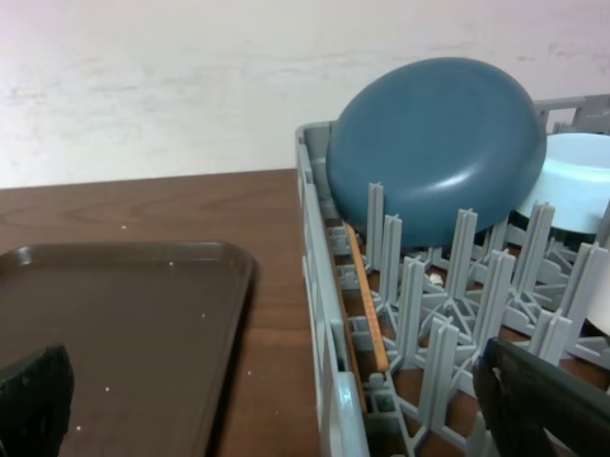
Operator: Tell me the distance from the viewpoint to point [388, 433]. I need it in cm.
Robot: 24.3 centimeters
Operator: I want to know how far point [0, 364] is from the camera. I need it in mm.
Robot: 310 millimeters
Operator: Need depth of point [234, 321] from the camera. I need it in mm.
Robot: 336 millimeters
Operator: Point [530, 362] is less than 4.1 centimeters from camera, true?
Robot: No
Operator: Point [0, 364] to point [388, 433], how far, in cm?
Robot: 30.1 centimeters
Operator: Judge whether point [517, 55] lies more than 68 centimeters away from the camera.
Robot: No
